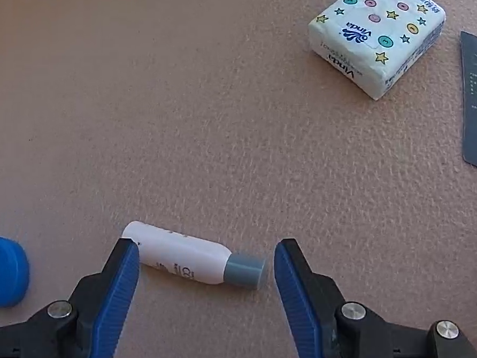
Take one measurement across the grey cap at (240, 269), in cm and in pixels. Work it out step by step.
True size ≈ 1.7 cm
Edges: (225, 265), (261, 275)
Apparent size = sqrt((261 - 225)^2 + (275 - 265)^2) = 37 px
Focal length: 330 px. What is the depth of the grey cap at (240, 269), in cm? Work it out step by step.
Depth = focal length * true size / apparent size = 330 * 1.7 / 37 = 15.2 cm
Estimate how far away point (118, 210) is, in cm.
19.0
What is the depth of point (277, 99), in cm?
18.4
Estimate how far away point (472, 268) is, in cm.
12.0
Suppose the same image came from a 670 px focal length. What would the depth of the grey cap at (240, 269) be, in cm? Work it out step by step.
Depth = focal length * true size / apparent size = 670 * 1.7 / 37 = 30.8 cm
